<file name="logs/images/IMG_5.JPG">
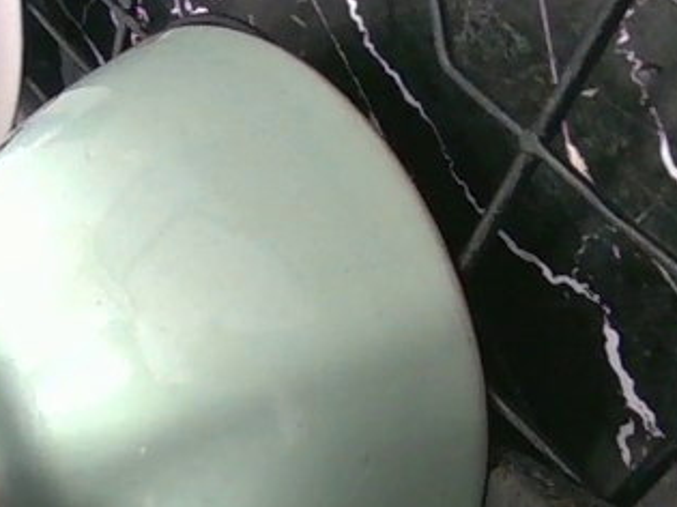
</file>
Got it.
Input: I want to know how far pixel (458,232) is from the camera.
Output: 6.6 inches
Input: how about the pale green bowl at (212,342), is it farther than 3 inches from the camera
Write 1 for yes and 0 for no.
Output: 1
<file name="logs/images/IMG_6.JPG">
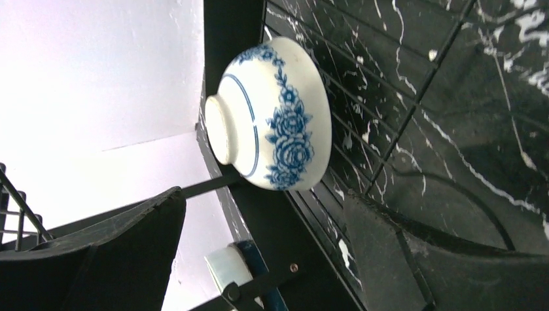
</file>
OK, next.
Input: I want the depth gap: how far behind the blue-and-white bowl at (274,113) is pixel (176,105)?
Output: 16.6 inches
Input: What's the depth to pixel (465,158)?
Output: 5.3 inches
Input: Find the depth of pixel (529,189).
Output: 4.6 inches
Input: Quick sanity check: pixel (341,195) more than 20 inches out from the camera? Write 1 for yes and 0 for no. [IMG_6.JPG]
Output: 0
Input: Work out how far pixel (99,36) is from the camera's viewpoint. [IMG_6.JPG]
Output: 15.4 inches
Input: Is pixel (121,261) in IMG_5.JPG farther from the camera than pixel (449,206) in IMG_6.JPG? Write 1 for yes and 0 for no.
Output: 0
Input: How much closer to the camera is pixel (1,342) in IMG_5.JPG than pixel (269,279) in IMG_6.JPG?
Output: 2.9 inches
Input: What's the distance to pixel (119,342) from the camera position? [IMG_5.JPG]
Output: 4.6 inches
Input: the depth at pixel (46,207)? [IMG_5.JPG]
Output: 4.9 inches
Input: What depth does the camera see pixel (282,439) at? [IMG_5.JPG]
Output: 4.6 inches
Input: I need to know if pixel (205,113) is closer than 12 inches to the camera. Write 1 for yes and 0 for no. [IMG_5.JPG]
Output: 1
